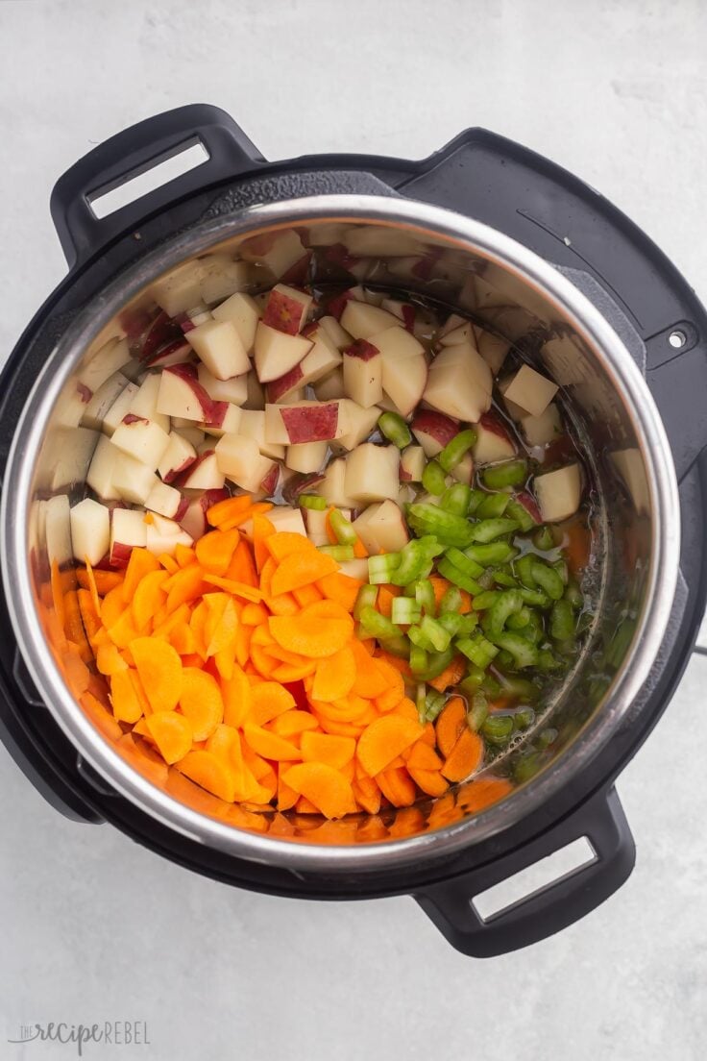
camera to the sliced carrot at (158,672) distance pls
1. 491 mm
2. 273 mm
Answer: 1
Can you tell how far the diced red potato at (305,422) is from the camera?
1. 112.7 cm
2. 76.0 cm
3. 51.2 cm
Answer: 3
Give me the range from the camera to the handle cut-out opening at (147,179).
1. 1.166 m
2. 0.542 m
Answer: 2
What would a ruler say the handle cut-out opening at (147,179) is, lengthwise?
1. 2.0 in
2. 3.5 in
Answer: 1
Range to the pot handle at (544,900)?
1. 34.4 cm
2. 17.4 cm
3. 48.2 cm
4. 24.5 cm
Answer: 3
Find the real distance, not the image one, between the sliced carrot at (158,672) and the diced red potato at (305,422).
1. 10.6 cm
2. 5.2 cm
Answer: 1
